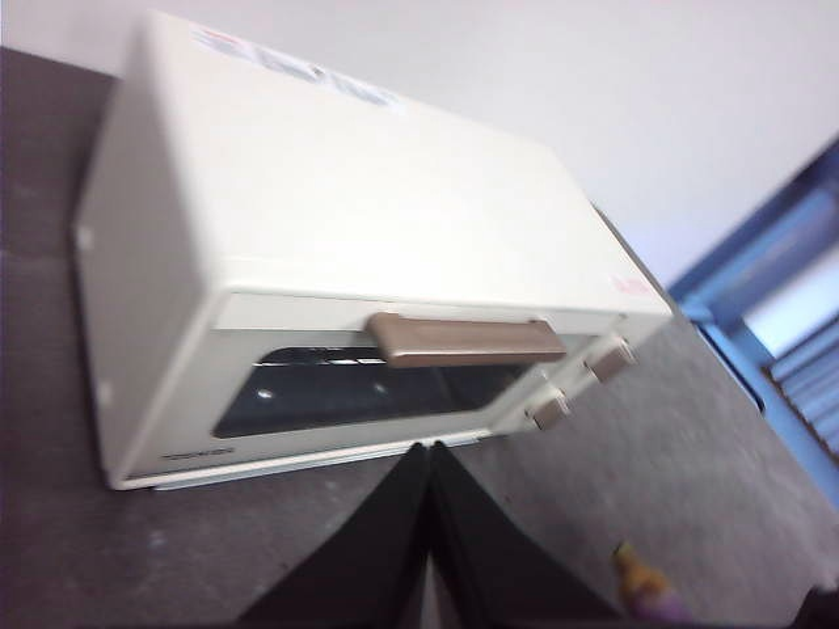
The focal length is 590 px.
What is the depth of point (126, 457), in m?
0.318
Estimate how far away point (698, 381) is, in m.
0.919
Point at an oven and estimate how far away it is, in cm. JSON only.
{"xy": [369, 223], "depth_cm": 31.2}
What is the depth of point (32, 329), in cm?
39.9
